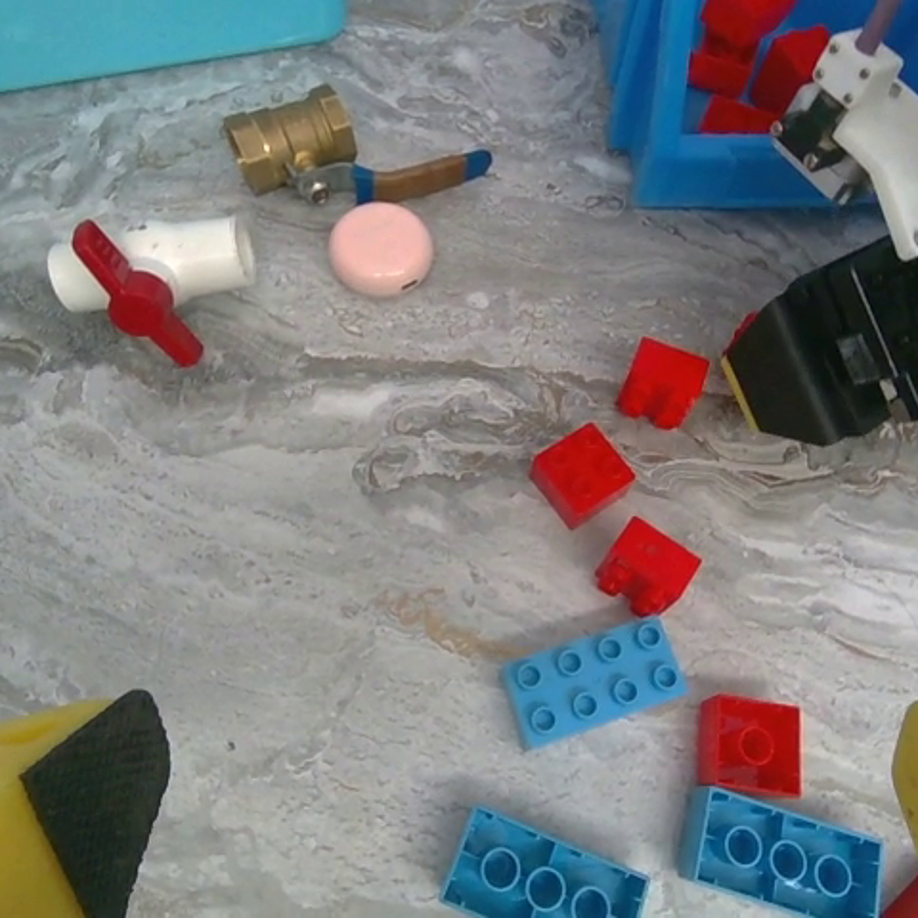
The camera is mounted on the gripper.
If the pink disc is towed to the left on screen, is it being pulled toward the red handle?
yes
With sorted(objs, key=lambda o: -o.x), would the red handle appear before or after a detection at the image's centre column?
after
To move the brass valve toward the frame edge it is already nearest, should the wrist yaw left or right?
right
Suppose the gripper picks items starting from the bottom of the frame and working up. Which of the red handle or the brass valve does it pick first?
the red handle
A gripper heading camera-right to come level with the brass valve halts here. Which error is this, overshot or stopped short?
overshot
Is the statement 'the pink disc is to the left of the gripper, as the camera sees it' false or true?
true
